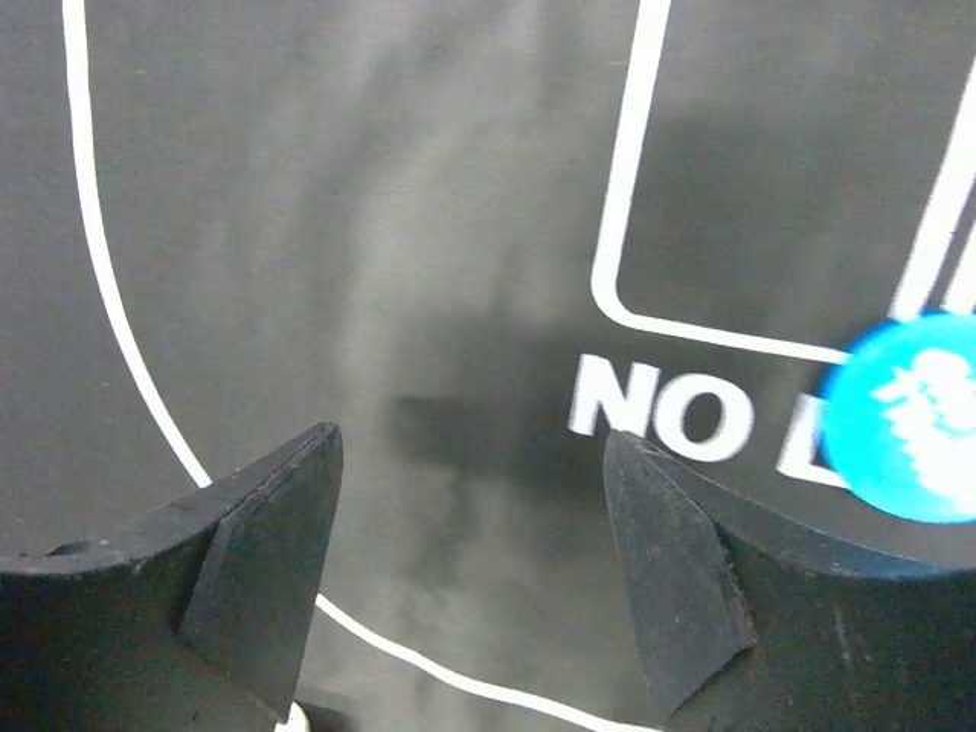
**left or right of the gripper, the blue button disc at x=909, y=418? Use a full sentence.**
Relative to my fingers, the blue button disc at x=909, y=418 is on my right.

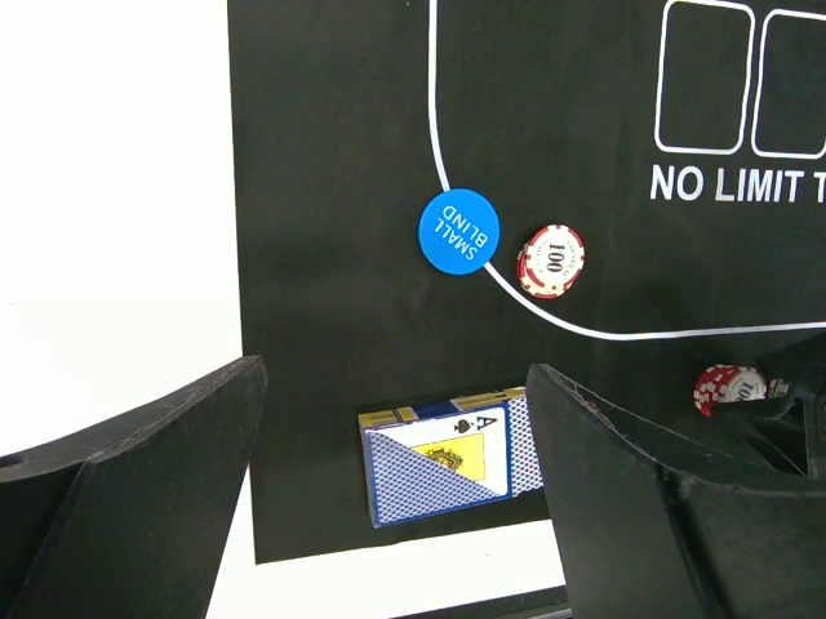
**left or right of the gripper, the blue card deck at x=445, y=457? Use a full sentence.**
Relative to my fingers, the blue card deck at x=445, y=457 is on my right.

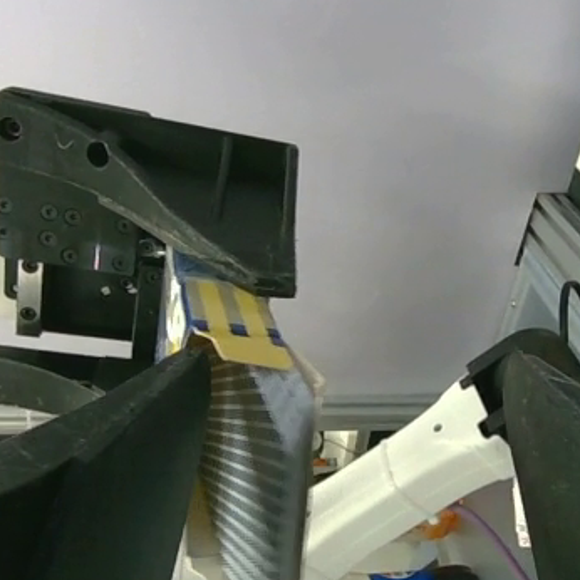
**left or right of the gripper, the deck at x=248, y=518? Use a full sentence.**
Relative to my fingers, the deck at x=248, y=518 is on my left.

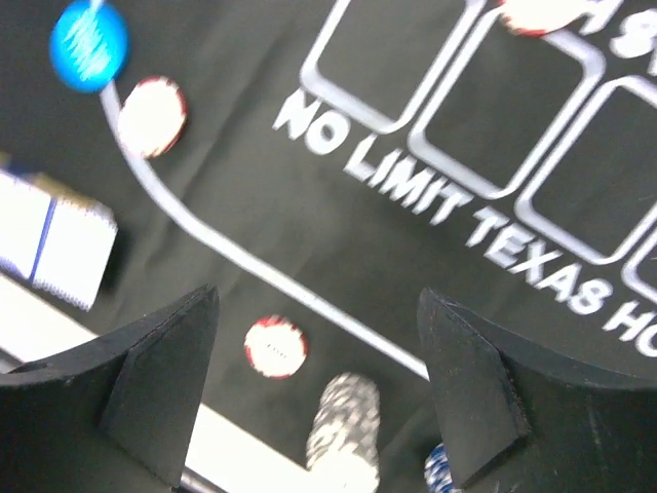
**left or right of the gripper, the red chip at x=276, y=346? Use a full sentence.**
Relative to my fingers, the red chip at x=276, y=346 is on my left.

